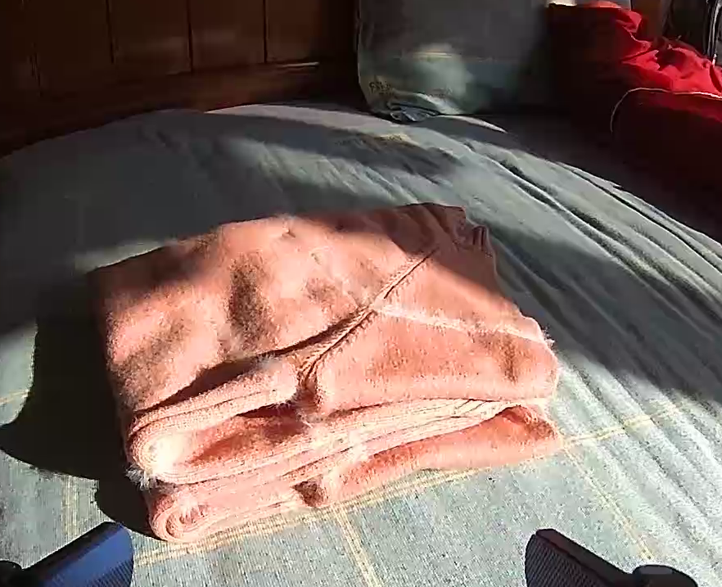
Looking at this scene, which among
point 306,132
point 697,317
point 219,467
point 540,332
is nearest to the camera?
point 219,467

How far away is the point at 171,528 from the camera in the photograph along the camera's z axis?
0.889 ft

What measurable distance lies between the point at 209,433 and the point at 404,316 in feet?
0.453

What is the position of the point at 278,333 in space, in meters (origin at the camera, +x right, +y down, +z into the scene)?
(-0.046, 0.022, 0.343)

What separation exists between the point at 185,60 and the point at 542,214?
0.594 metres

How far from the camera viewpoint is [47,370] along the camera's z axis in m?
0.381

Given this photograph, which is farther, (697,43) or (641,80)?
(697,43)

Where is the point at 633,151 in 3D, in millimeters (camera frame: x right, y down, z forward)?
(410, -226, 849)

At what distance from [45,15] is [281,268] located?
67.6cm

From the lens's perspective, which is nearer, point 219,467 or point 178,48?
point 219,467

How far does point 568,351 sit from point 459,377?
0.506 ft

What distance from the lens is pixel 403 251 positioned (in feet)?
1.455

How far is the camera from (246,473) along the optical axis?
0.934 ft

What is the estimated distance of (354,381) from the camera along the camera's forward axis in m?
0.303

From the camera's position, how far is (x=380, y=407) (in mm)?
311

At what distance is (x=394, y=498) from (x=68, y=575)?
0.239 m

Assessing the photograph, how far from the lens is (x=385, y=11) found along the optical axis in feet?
2.929

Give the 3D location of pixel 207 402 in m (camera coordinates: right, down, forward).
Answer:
(-0.072, 0.050, 0.278)

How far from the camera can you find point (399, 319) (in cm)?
35.8

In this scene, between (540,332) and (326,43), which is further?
(326,43)

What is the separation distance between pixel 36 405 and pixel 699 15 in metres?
1.737

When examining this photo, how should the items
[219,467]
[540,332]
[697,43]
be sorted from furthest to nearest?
[697,43]
[540,332]
[219,467]

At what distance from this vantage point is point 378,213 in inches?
19.70
